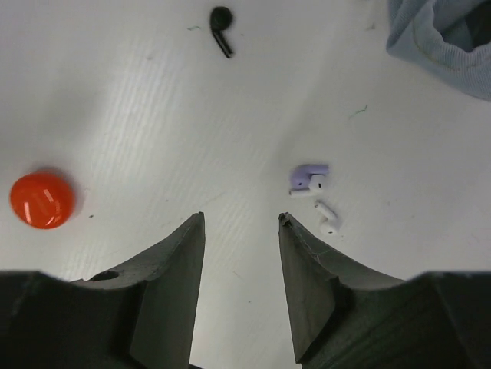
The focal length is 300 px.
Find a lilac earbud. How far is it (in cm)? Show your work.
Pixel: (302, 173)
Edges: (309, 164), (309, 187)
Span in pixels = 187 − 164 = 23 px
Physical span ≈ 1.9 cm
Depth = focal length × physical span / span in pixels = 300 × 1.9 / 23 = 24.8 cm
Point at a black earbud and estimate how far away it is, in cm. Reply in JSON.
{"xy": [220, 17], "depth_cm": 20.3}
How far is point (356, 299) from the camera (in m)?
0.05
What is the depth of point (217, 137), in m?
0.24
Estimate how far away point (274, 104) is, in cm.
22.8
